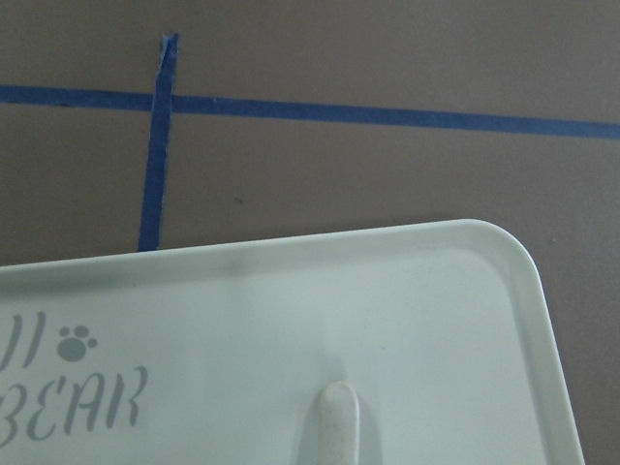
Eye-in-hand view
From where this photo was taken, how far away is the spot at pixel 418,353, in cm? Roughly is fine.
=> 21 centimetres.
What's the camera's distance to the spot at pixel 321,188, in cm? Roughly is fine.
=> 23 centimetres.
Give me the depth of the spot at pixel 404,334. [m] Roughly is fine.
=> 0.21 metres.
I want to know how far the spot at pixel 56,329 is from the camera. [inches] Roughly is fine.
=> 8 inches.
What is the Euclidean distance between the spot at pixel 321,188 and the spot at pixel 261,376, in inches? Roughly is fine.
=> 4 inches.
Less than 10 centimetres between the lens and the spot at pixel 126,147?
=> No.
